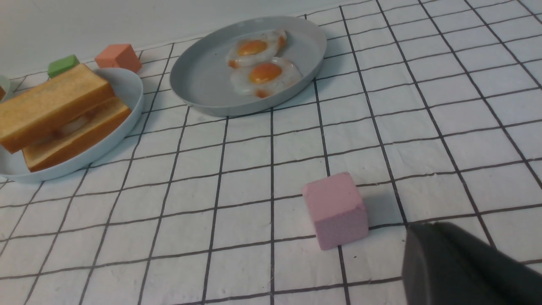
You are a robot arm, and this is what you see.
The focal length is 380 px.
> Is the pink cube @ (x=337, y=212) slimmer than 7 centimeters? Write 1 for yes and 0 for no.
1
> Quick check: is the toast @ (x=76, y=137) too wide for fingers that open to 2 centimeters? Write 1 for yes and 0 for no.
1
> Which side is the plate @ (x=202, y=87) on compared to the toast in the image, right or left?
right
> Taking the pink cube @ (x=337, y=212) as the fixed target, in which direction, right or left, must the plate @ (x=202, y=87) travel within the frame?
right
